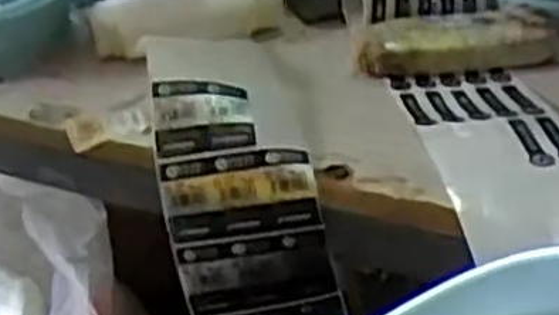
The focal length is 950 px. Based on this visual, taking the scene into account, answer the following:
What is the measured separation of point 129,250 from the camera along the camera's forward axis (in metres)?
1.136

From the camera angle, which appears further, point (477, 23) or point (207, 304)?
point (477, 23)

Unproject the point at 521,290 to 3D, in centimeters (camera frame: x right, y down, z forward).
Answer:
(7.6, 4.2, 30.3)

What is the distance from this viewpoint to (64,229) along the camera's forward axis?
1.002m

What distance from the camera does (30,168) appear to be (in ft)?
2.141

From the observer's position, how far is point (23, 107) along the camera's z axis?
0.675 meters

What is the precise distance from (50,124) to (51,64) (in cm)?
6.2

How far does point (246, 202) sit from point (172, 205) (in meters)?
0.048

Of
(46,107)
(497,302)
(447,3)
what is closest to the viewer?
(497,302)

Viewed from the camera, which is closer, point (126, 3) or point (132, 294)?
point (126, 3)

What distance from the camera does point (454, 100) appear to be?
0.656m

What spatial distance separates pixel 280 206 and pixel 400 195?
0.243ft

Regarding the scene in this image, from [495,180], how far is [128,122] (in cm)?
24.5

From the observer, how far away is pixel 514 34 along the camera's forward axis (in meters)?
0.698

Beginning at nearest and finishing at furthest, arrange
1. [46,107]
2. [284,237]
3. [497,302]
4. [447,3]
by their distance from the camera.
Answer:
[497,302], [284,237], [46,107], [447,3]

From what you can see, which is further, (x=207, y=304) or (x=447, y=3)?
(x=447, y=3)

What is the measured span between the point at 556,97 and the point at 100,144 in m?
0.315

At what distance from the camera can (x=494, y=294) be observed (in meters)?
0.309

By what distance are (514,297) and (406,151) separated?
302 mm

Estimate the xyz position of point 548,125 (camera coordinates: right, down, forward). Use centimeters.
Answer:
(17.5, -2.1, 62.7)

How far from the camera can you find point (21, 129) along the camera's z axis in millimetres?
641

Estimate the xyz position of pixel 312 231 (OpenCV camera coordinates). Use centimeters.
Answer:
(2.1, 4.6, 59.2)

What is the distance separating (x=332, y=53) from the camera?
718mm
